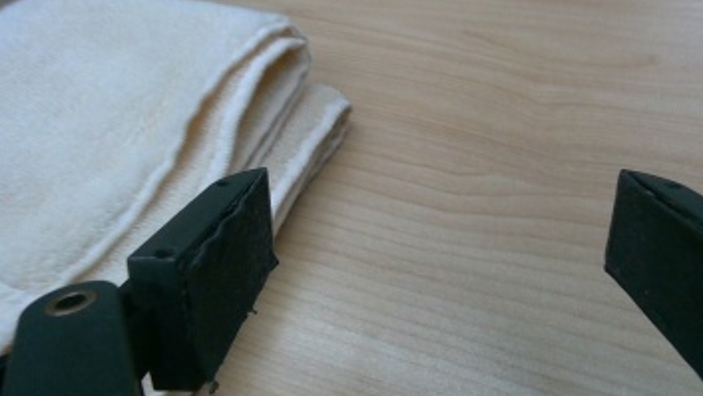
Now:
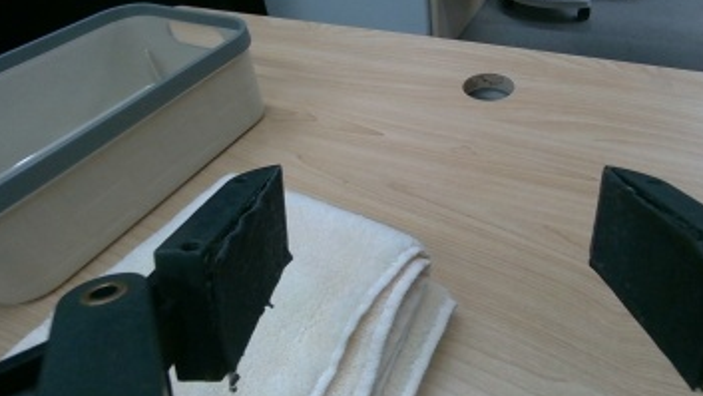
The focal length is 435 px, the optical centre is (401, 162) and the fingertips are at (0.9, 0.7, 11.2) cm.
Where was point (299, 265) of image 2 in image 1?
[135, 61]
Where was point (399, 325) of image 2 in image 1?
[264, 115]
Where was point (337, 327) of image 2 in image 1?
[178, 118]
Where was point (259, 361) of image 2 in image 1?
[75, 168]
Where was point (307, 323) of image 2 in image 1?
[144, 123]
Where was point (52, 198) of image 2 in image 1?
out of view
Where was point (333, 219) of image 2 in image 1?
[181, 7]
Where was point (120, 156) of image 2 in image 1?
out of view
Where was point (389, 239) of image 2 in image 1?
[247, 15]
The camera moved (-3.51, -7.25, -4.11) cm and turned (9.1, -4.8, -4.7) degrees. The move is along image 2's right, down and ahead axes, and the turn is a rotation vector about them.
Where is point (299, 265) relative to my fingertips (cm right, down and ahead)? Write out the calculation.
Same point in image 1: (135, 61)
Lens distortion: small
Without the rotation = (135, 61) rotated by (-9.1, 4.8, 4.7) degrees = (195, 116)
Disparity in y = 116 − 265 = -149 px
Pixels from centre = 116 − 162 = -46 px
Depth = (focal length × move down − pixels from centre × move ahead) ÷ disparity = (435 × (-7.25) − (-46) × (-4.11)) ÷ (-149) = (-3153.75 − 189.06) ÷ (-149) = -3342.81 ÷ (-149) = 22.4 cm
Right of the camera = (x − centre x) × depth ÷ focal length = (299 − 401) × 22.4 ÷ 435 = -5.3 cm
Down from the camera = (y − centre y) × depth ÷ focal length = (265 − 162) × 22.4 ÷ 435 = 5.3 cm
Offset = (right, down, depth) − fingertips = (-5.3, 5.3, 22.4) − (0.9, 0.7, 11.2) = (-6.2, 4.6, 11.2) cm
If I closed now, would that point be between the fingertips? no
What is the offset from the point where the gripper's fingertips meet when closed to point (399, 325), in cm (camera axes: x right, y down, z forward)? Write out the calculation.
Same point in image 1: (264, 115)
Lens distortion: small
Without the rotation = (264, 115) rotated by (-9.1, 4.8, 4.7) degrees = (305, 175)
Disparity in y = 175 − 325 = -150 px
Pixels from centre = 175 − 162 = 13 px
Depth = (focal length × move down − pixels from centre × move ahead) ÷ disparity = (435 × (-7.25) − 13 × (-4.11)) ÷ (-150) = (-3153.75 − (-53.43)) ÷ (-150) = -3100.32 ÷ (-150) = 20.7 cm
Right of the camera = (x − centre x) × depth ÷ focal length = (399 − 401) × 20.7 ÷ 435 = -0.1 cm
Down from the camera = (y − centre y) × depth ÷ focal length = (325 − 162) × 20.7 ÷ 435 = 7.8 cm
Offset = (right, down, depth) − fingertips = (-0.1, 7.8, 20.7) − (0.9, 0.7, 11.2) = (-1.0, 7.1, 9.5) cm
If I closed now, would that point be between the fingertips? no
